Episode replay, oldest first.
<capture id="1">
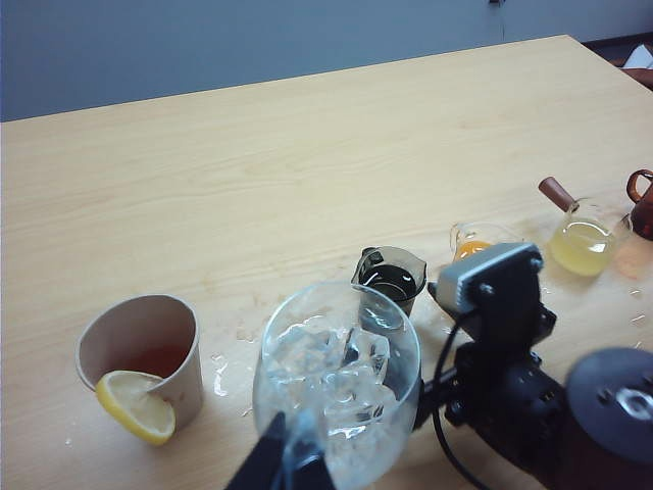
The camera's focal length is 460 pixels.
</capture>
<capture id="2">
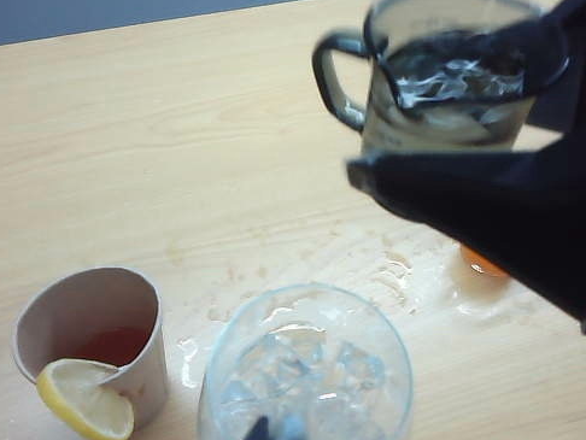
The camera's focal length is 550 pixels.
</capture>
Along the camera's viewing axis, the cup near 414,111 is 6 inches out.
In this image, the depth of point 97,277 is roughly 13 inches.
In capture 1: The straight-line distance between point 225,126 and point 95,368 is 15 inches.
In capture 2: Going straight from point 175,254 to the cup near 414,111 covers 13 inches.
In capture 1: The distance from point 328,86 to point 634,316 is 20 inches.
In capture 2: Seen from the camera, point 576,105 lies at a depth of 8 inches.
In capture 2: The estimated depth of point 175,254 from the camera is 18 inches.
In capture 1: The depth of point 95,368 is 12 inches.
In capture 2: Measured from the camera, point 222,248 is 18 inches away.
